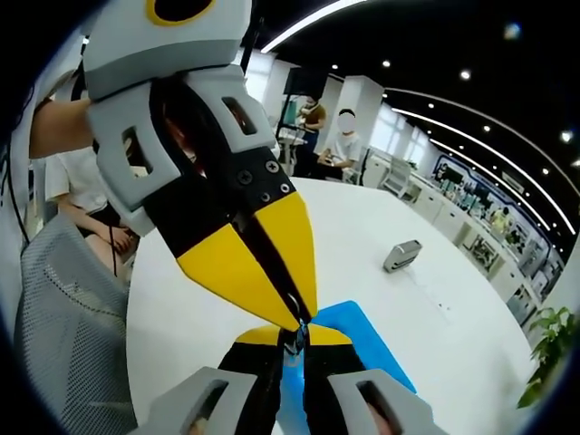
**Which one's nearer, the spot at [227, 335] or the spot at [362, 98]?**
spot at [227, 335]

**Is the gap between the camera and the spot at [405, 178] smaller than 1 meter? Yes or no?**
no

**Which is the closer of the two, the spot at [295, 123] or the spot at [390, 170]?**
spot at [295, 123]

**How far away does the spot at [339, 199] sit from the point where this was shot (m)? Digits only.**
0.69

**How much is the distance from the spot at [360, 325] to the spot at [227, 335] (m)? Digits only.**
0.17

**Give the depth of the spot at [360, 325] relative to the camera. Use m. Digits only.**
0.22

